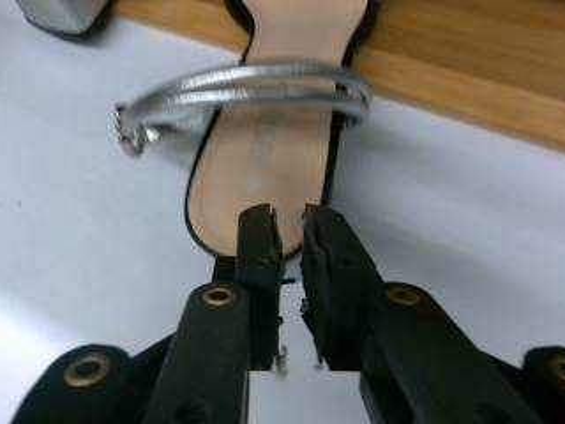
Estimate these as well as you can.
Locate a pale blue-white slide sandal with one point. Not in this picture
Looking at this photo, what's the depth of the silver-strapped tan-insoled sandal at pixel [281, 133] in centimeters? 17.3 centimetres
